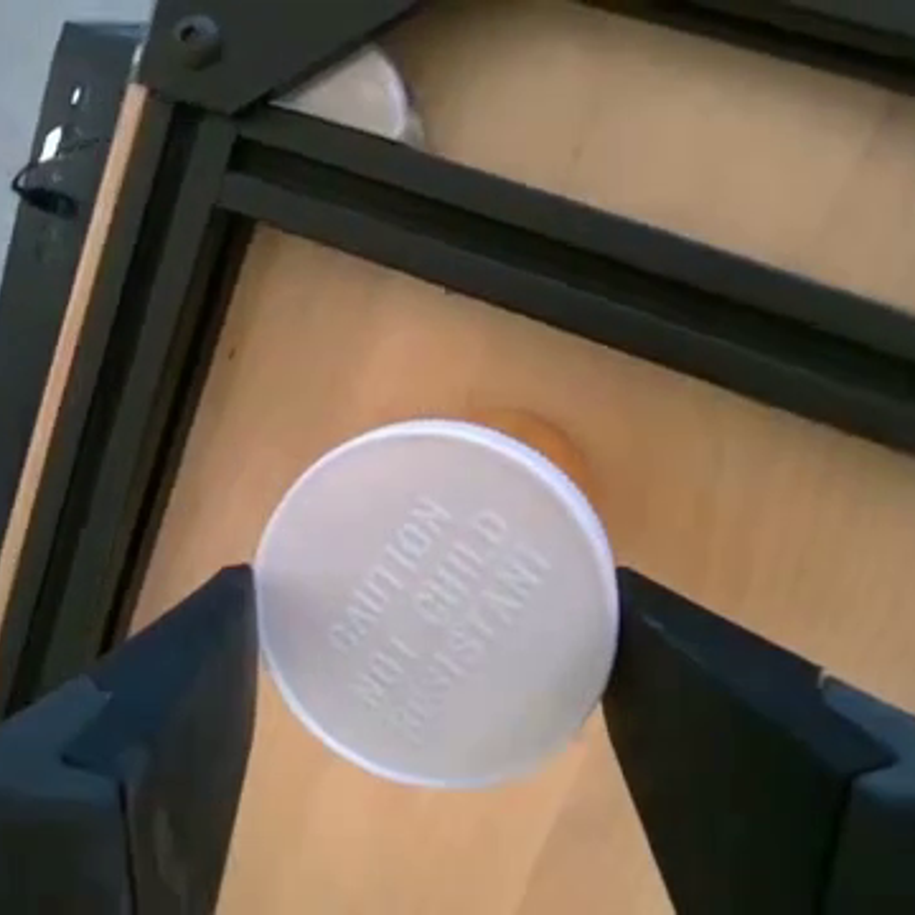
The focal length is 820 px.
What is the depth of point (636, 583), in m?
0.101
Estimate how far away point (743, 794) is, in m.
0.076
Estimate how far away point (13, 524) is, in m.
0.175
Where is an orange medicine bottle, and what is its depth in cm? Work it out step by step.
Pixel: (435, 626)
Opposite edges: (437, 420), (437, 786)
Apparent size = 786 - 420 = 366 px
True size: about 4.4 cm
Depth = focal length * true size / apparent size = 820 * 4.4 / 366 = 9.9 cm
